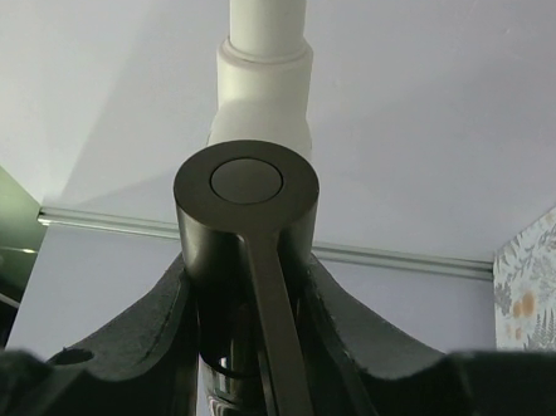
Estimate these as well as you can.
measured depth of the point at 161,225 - 102.2cm.
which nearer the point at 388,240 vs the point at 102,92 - The point at 102,92.
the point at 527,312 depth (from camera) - 78.1cm.
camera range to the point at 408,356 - 7.4cm.
